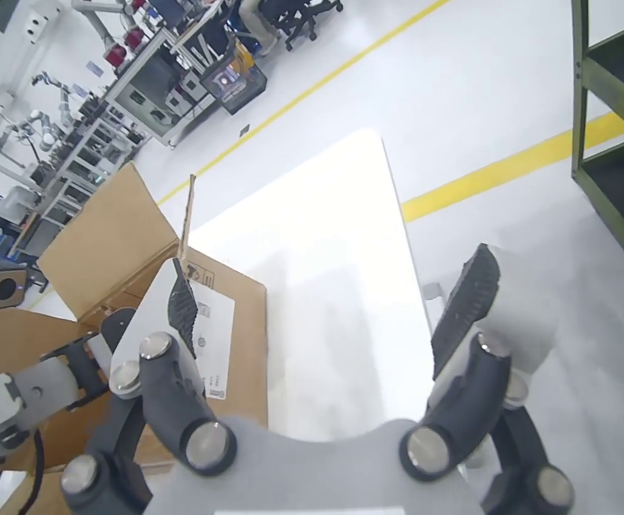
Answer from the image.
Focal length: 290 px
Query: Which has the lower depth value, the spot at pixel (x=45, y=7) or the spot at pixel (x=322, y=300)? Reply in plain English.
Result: The closer one is the spot at pixel (x=322, y=300).
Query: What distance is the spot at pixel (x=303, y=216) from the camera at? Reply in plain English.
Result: About 0.506 m from the camera.
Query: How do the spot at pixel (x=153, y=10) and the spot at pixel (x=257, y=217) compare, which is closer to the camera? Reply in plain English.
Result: The spot at pixel (x=257, y=217) is the nearer one.
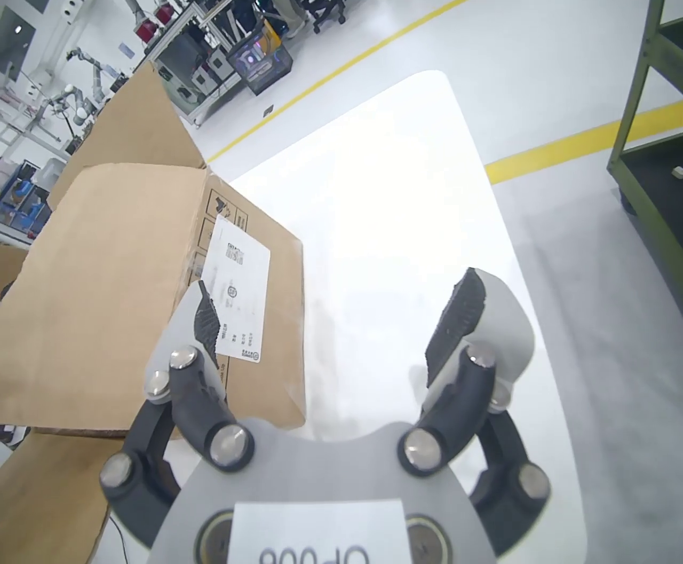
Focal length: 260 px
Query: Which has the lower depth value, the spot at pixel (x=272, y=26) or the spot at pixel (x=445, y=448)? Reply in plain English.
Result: The closer one is the spot at pixel (x=445, y=448).
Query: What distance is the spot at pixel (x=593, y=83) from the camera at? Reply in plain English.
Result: About 0.807 m from the camera.
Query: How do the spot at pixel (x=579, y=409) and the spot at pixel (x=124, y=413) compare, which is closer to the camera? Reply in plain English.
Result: The spot at pixel (x=124, y=413) is the nearer one.
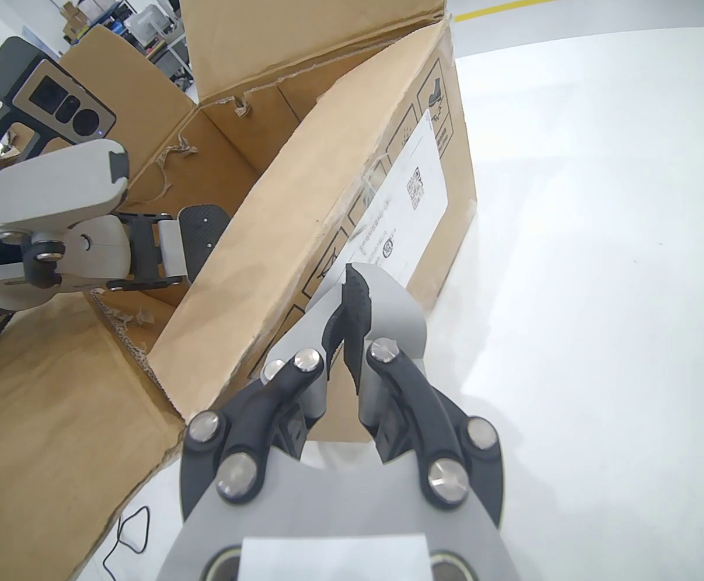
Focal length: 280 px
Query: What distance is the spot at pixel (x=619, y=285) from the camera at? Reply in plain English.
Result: About 0.185 m from the camera.
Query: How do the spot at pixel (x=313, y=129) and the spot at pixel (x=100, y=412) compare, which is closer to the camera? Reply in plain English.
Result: The spot at pixel (x=100, y=412) is the nearer one.
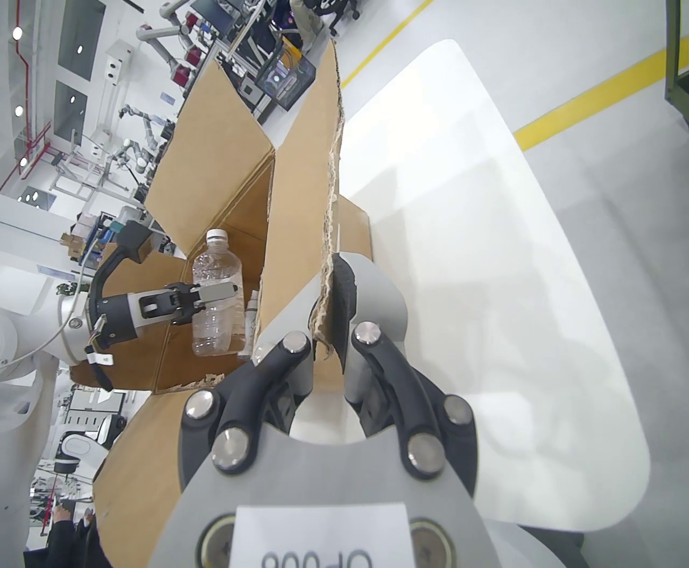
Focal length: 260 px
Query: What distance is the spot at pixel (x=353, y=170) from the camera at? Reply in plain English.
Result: About 0.439 m from the camera.
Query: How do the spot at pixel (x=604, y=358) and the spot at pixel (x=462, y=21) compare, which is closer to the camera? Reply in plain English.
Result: The spot at pixel (x=604, y=358) is the nearer one.
